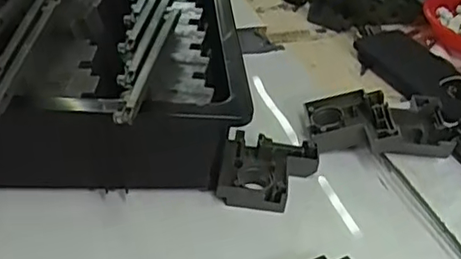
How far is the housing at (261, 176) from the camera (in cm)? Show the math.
Edge pixels: (222, 155), (317, 170)
Physical span ≈ 8.2 cm
Span in the image = √((317 - 222)² + (170 - 155)²) = 96 px
Focal length ≈ 590 px
Distance = focal length × physical span / span in the image = 590 × 8.2 / 96 = 50.4 cm
